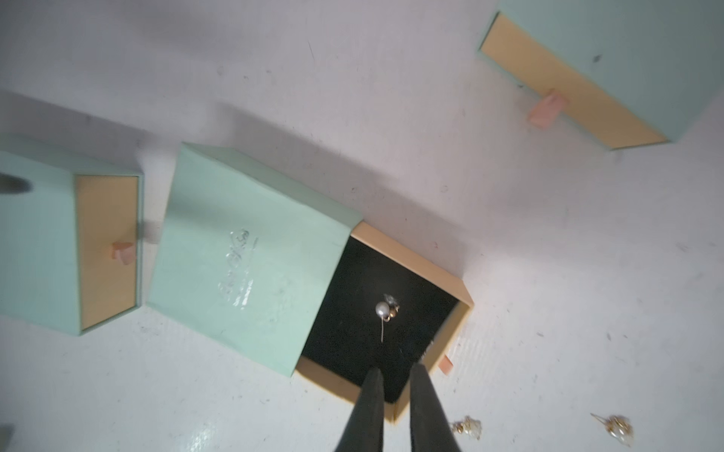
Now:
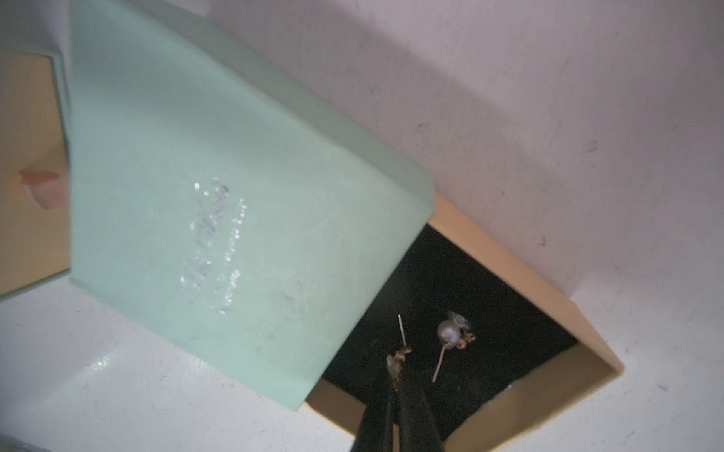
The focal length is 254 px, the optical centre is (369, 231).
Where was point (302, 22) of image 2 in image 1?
[283, 145]
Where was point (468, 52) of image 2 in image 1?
[371, 150]
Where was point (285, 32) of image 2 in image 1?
[274, 150]
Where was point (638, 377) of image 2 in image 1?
[522, 328]
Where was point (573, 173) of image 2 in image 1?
[440, 204]
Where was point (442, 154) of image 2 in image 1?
[367, 203]
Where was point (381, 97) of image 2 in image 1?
[329, 176]
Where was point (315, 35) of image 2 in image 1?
[290, 150]
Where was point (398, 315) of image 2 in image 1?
[357, 306]
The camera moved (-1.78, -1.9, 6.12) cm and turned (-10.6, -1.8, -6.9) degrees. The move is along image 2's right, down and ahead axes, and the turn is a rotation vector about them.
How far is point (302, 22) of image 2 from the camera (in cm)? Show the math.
Match in image 1: (283, 145)
Lens distortion: small, but non-square pixels can throw off triangulation
Depth ~ 8.1 cm
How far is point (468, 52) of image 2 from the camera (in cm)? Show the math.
Match in image 1: (371, 150)
Lens distortion: small, but non-square pixels can throw off triangulation
Depth ~ 7.8 cm
